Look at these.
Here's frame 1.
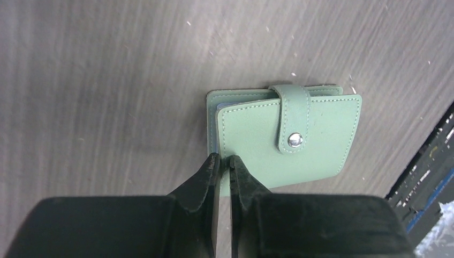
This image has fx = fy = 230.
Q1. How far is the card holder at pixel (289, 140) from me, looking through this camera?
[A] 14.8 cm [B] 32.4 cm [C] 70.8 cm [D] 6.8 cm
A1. A

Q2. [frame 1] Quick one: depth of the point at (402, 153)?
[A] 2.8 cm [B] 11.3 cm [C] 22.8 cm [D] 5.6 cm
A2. C

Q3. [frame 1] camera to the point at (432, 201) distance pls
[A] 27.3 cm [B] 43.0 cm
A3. A

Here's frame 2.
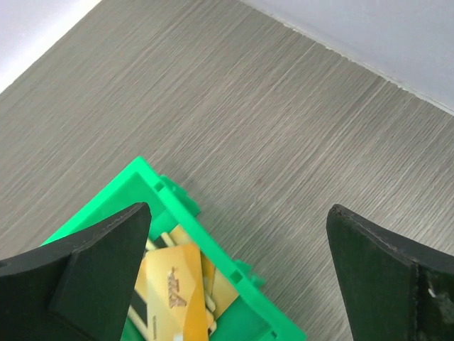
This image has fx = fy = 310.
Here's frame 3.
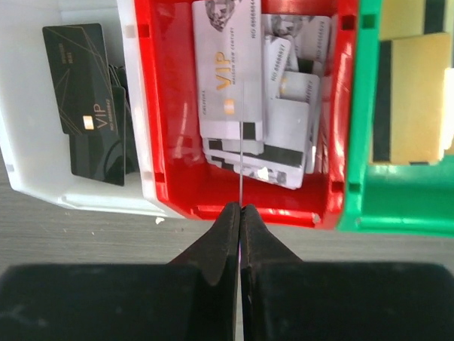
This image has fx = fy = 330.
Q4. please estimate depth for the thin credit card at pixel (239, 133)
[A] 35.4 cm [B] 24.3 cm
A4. B

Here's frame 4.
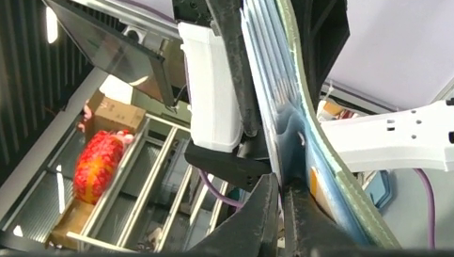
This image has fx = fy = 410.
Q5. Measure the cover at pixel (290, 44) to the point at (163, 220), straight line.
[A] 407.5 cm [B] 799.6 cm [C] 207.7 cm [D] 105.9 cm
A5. A

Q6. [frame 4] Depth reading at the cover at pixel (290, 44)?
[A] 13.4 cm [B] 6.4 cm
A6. A

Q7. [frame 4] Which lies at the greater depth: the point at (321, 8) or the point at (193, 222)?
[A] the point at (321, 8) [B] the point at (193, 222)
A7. B

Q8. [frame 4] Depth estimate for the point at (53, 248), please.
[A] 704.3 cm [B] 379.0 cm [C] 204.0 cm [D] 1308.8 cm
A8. B

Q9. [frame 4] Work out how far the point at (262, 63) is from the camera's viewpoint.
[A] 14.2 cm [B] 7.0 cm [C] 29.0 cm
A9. A

